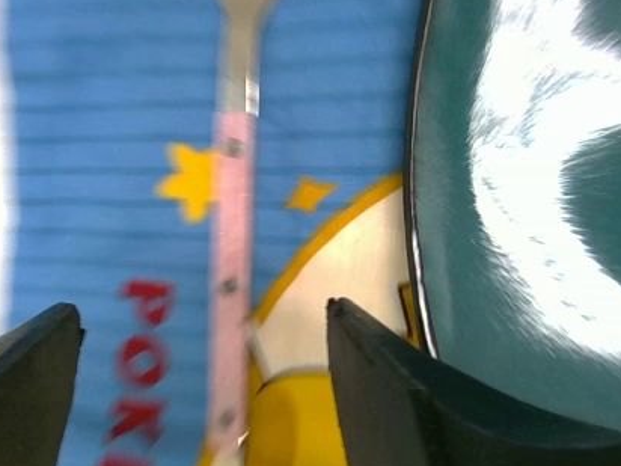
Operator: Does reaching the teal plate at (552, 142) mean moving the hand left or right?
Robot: right
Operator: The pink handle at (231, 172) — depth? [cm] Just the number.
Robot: 21.5
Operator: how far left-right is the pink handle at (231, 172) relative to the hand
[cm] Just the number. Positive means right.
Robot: 0.9
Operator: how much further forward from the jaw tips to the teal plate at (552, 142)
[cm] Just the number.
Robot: 5.5
